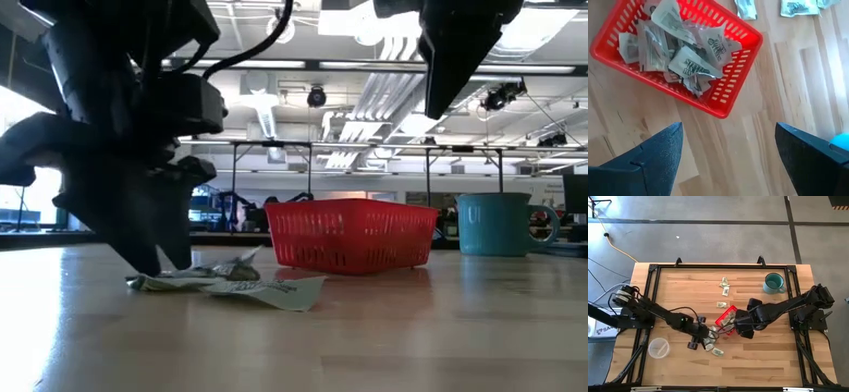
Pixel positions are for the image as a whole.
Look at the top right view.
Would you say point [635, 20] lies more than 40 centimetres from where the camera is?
no
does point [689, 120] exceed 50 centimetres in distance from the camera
no
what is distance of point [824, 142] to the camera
~7.8 centimetres
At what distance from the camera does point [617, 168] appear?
~5.6 centimetres
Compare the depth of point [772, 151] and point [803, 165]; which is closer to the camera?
point [803, 165]
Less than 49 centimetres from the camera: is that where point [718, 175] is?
yes
